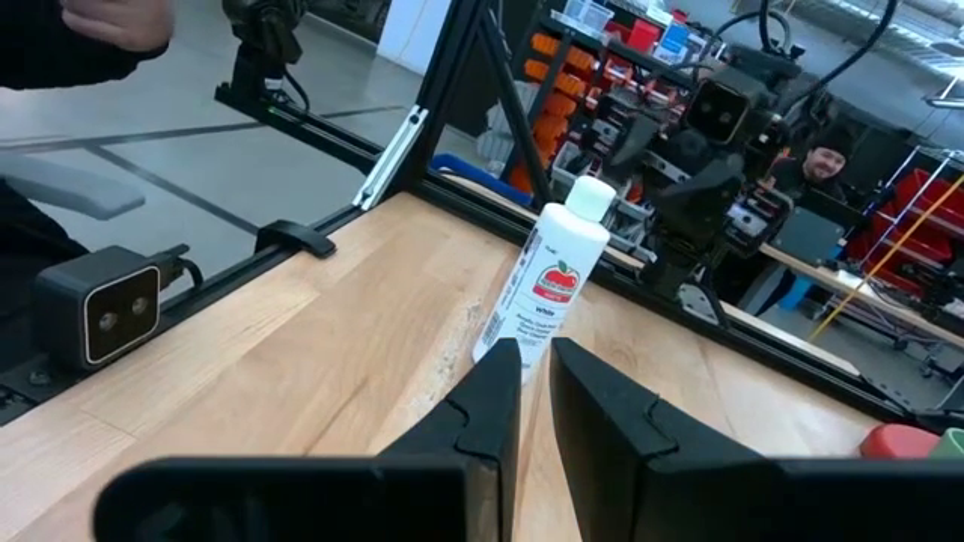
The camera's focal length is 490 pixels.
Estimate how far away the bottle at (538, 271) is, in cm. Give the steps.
Real size ≈ 4.7 cm
Opposite edges: (517, 261), (579, 292)
Size in the image = √((579 − 517)² + (292 − 261)²) = 69 px
Depth = focal length × real size ÷ size in the image = 490 × 4.7 ÷ 69 = 33.4 cm
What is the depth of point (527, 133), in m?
0.58
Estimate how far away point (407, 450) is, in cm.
5.9
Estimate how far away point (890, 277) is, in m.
2.48
